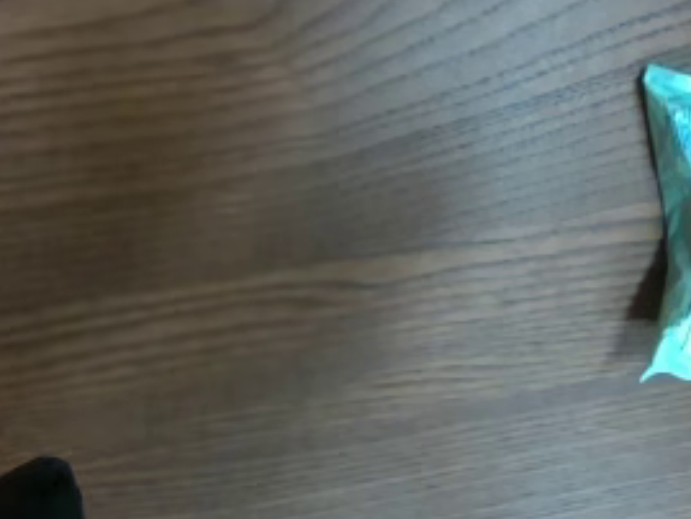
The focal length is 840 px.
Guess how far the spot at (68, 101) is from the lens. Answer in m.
0.341 m
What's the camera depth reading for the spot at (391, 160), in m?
0.341 m
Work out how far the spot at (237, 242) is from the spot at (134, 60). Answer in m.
0.080 m
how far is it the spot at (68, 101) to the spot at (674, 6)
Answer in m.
0.244 m
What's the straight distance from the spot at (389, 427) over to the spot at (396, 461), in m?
0.016 m
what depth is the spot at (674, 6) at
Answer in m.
0.324 m
